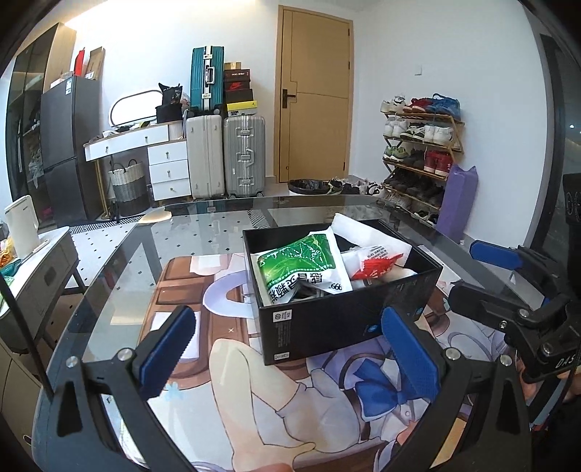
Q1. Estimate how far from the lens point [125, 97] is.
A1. It's about 138 centimeters away.

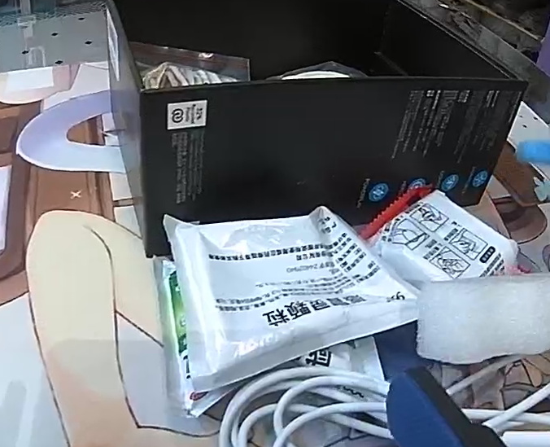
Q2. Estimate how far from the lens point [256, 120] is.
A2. It's about 17 centimeters away.

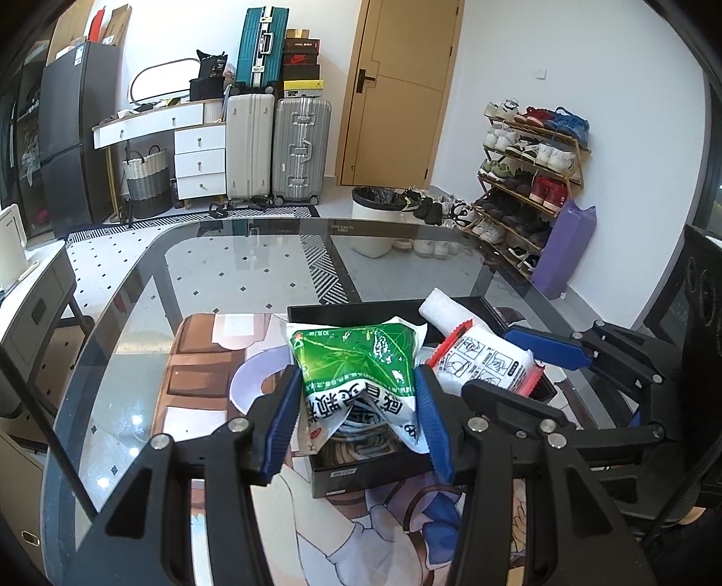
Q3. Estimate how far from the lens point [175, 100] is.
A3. It's about 108 centimeters away.

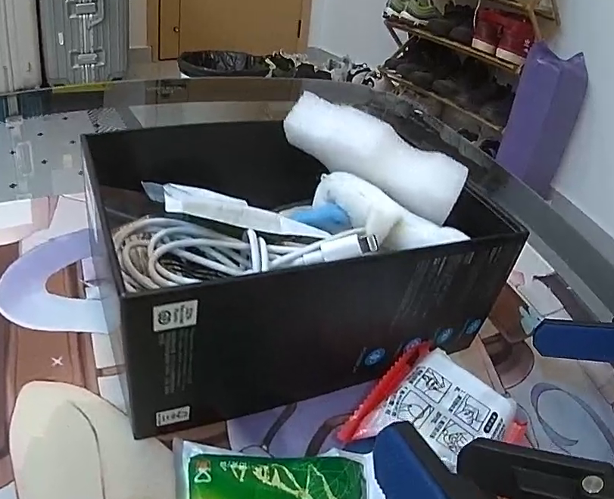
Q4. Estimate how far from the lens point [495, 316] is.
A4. It's about 27 centimeters away.

